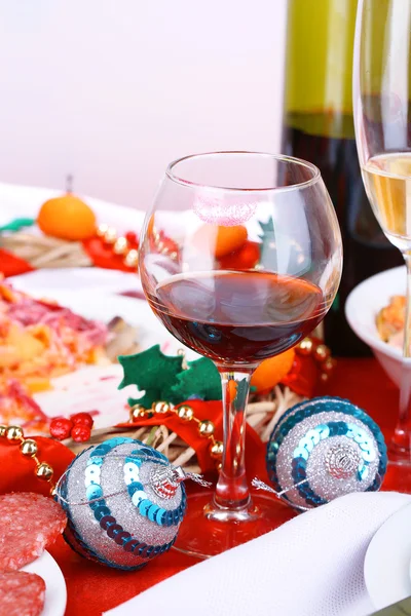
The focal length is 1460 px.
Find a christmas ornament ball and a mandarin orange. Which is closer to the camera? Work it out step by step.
Christmas ornament ball: pixel (121, 503), depth: about 67.8 cm
Mandarin orange: pixel (67, 218), depth: about 110.0 cm
Compare the depths: 67.8 < 110.0
Closer: christmas ornament ball
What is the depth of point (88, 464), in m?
0.686
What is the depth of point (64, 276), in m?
1.026
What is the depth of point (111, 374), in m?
0.862
